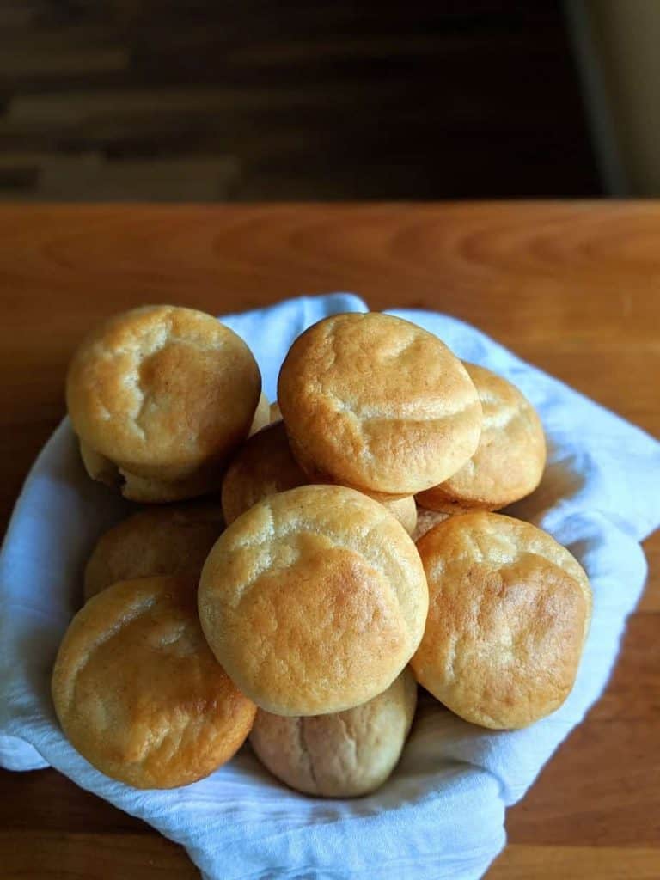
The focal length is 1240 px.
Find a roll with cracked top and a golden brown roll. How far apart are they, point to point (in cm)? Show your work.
Roll with cracked top: pixel (147, 687), depth: about 41.7 cm
Golden brown roll: pixel (314, 600), depth: about 40.0 cm
Gap across the image: about 6.5 cm
Depth gap = 41.7 - 40.0 = 1.7 cm
Straight-line distance = sqrt(gap across the image^2 + depth gap^2) = sqrt(6.5^2 + 1.7^2) = 6.7 cm
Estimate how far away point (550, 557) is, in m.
0.447
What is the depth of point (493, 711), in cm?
42.5
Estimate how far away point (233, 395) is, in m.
0.452
